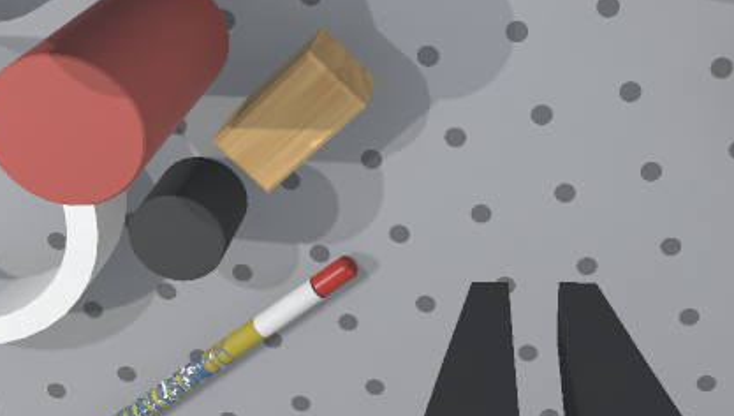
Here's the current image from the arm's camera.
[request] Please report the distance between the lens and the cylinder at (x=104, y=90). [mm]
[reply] About 236 millimeters.
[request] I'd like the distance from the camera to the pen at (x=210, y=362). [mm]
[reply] About 351 millimeters.
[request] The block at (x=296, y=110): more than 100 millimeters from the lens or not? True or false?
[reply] True.
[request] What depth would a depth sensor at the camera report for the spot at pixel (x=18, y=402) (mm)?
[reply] About 381 millimeters.
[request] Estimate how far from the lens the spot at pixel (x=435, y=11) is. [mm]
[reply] About 291 millimeters.
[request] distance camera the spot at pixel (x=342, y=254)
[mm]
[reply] About 334 millimeters.
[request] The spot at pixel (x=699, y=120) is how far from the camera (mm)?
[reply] About 294 millimeters.
